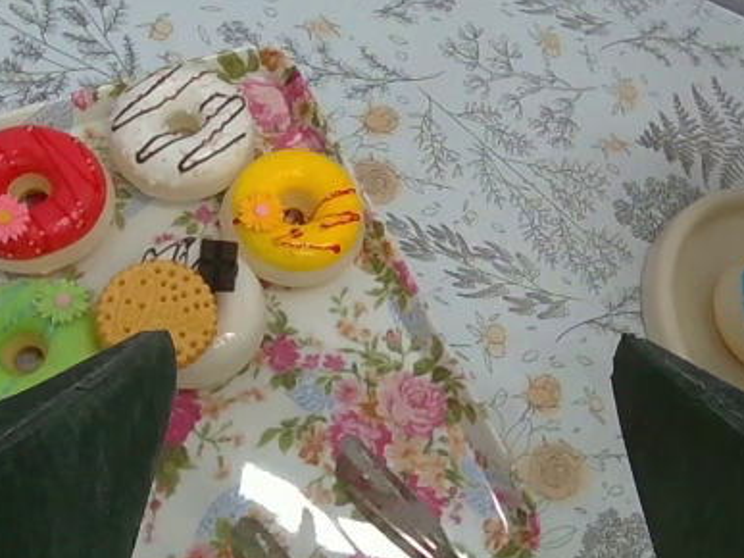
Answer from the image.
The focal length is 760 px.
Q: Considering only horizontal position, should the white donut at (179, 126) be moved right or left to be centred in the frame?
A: right
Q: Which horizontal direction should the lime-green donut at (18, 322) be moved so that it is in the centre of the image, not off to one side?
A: right
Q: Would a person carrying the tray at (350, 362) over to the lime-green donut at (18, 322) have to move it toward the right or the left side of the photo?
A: left
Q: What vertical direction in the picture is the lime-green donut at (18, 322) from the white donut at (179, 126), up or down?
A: down
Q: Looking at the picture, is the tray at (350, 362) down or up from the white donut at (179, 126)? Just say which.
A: down
